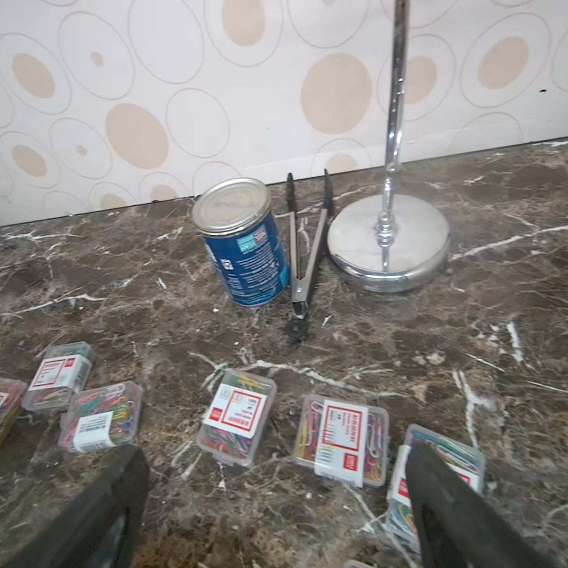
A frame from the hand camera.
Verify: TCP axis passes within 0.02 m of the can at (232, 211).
No
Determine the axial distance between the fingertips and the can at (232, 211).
About 25.0 cm
